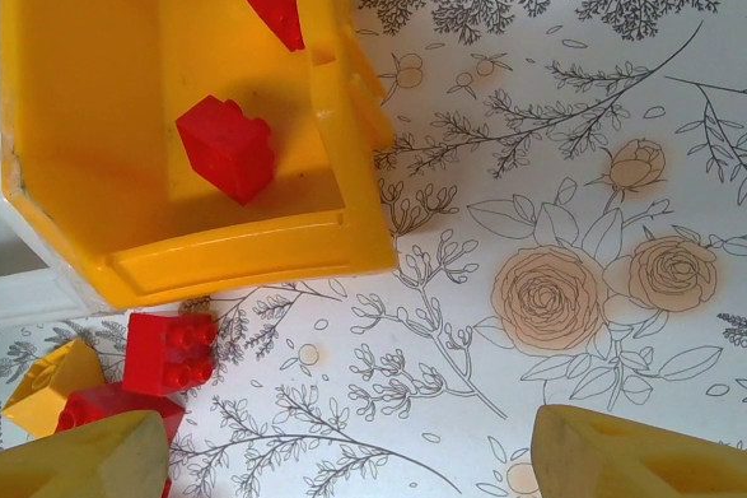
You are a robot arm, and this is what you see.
| the red lego at pixel <171, 350> horizontal side vs hand | Left |
| remaining stroke from the jaw tips to the red lego at pixel <171, 350> | 0.093 m |
